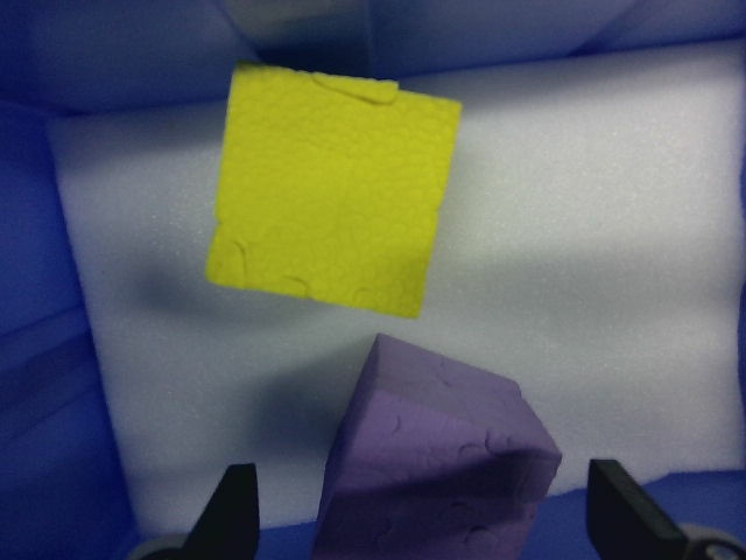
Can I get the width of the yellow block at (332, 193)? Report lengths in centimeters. 5.9 centimeters
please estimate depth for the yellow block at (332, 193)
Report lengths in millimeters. 143 millimeters
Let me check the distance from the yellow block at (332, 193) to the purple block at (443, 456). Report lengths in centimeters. 8.2 centimeters
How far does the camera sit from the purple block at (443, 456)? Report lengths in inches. 6.2 inches
